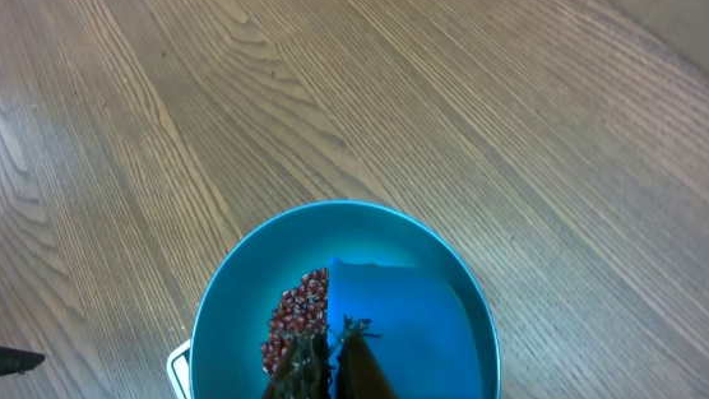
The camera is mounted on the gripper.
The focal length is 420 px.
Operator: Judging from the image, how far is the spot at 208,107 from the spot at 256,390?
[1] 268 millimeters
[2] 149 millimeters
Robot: 1
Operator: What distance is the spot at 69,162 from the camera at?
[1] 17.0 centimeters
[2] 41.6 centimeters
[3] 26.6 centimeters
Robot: 2
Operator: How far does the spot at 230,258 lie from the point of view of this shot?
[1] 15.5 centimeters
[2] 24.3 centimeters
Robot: 2
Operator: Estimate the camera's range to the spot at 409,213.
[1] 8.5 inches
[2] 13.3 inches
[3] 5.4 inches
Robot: 2
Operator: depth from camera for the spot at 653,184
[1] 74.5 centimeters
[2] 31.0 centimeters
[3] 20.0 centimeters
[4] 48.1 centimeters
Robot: 2
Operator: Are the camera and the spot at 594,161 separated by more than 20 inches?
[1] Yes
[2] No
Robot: 2
